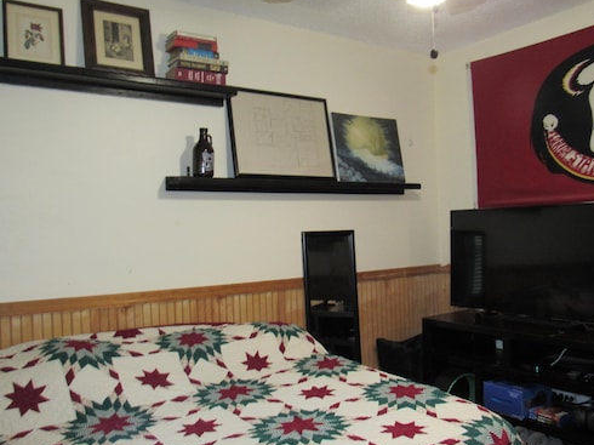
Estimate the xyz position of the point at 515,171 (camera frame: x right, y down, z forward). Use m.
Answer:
(1.36, -0.32, 3.27)

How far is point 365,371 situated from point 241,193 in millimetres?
1221

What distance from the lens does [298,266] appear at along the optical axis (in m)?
3.14

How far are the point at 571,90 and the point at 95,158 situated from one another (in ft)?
8.39

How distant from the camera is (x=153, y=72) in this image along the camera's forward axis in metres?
2.66

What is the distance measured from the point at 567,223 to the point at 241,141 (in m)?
1.75

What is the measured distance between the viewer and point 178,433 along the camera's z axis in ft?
5.66

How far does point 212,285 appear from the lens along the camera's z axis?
284cm

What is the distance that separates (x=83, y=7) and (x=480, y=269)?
2.47 meters

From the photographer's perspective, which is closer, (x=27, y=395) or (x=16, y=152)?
(x=27, y=395)

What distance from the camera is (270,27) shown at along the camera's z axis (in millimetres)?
3127

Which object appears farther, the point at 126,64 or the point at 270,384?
the point at 126,64

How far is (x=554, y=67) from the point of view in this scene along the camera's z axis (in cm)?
306

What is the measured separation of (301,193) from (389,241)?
2.49ft

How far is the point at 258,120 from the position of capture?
9.75 feet

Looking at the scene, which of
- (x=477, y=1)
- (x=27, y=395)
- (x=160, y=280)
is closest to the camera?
(x=27, y=395)

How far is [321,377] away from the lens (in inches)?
87.8

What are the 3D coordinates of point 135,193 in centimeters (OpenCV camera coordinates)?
(-78, -14, 265)

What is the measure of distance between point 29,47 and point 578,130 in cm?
279

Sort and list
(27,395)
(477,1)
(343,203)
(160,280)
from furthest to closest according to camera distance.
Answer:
1. (343,203)
2. (160,280)
3. (477,1)
4. (27,395)

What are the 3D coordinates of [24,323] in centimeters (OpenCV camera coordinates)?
(-116, 43, 236)

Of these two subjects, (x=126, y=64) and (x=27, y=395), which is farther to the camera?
(x=126, y=64)

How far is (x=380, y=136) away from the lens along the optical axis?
3489 mm
